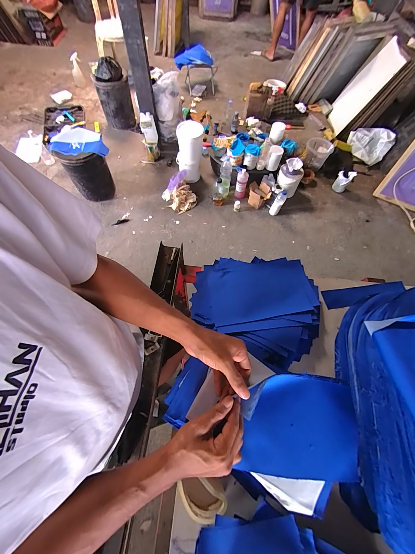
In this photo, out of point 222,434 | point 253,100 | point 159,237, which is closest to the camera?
point 222,434

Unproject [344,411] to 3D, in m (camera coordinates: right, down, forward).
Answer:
(0.251, 0.246, 0.413)

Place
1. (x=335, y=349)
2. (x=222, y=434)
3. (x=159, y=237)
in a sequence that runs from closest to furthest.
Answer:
(x=222, y=434) < (x=335, y=349) < (x=159, y=237)

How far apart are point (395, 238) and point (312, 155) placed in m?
0.930

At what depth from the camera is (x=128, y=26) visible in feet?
4.130

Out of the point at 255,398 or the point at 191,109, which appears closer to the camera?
the point at 255,398

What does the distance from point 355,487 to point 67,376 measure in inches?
22.22

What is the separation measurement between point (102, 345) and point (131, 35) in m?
1.783

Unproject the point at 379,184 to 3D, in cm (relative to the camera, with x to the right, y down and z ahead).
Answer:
(140.7, -75.3, 184.5)

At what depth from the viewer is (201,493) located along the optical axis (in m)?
0.445

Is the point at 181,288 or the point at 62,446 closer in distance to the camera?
the point at 62,446

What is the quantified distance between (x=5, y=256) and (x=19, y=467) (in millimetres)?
186

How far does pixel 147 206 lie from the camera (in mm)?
1731

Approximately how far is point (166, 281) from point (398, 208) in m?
2.153

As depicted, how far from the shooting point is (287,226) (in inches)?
68.59

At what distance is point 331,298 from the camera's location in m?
0.640

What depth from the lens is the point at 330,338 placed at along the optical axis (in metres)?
0.599

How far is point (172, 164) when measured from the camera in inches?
76.03

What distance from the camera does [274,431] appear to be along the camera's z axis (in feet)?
1.222

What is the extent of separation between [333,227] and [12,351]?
1991 millimetres

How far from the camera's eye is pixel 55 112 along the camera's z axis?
2.065 metres

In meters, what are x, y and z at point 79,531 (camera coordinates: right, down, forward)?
(-0.153, 0.302, 0.269)

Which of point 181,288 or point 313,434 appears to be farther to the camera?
point 181,288
